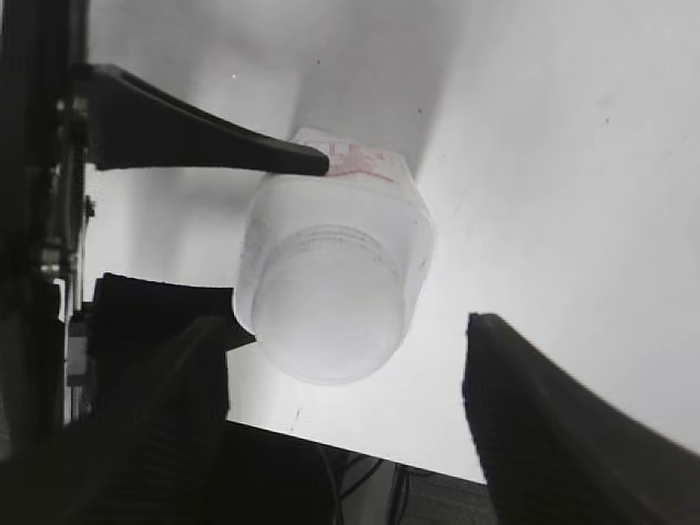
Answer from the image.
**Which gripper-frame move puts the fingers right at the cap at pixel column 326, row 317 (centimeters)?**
0.5cm left, 0.2cm up, 1.2cm forward

